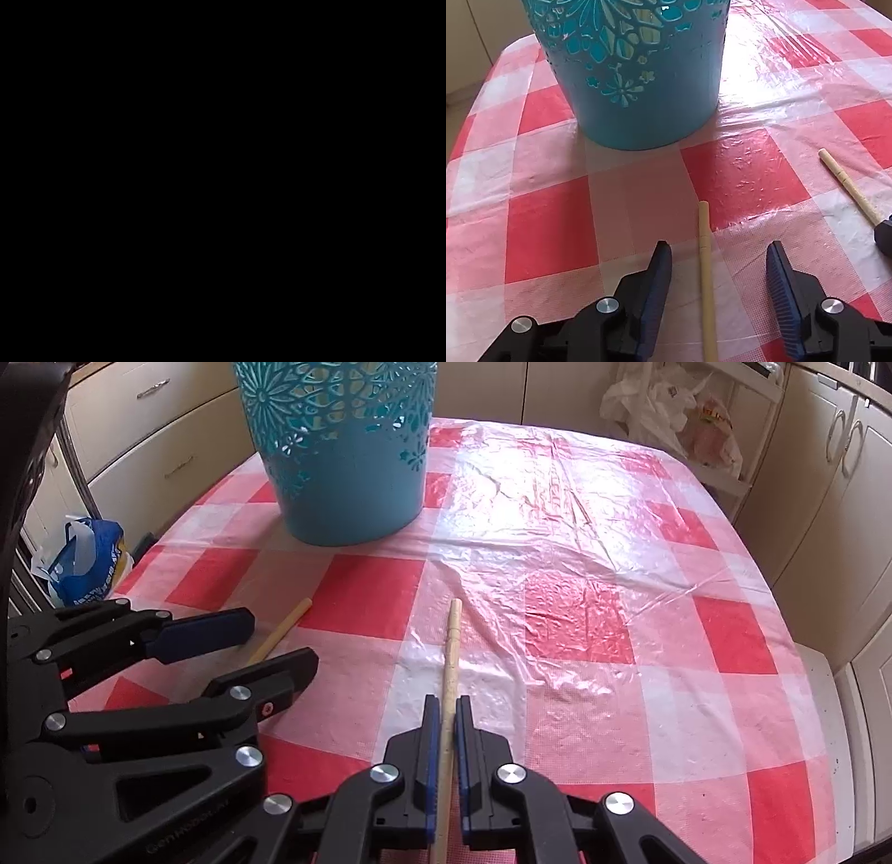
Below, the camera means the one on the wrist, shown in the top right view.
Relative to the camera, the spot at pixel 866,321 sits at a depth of 6cm.
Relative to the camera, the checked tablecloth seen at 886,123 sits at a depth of 16cm.
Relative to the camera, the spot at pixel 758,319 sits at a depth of 11cm.
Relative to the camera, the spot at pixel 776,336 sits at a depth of 10cm.
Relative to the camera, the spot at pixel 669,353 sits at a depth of 11cm.
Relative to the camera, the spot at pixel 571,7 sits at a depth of 10cm.
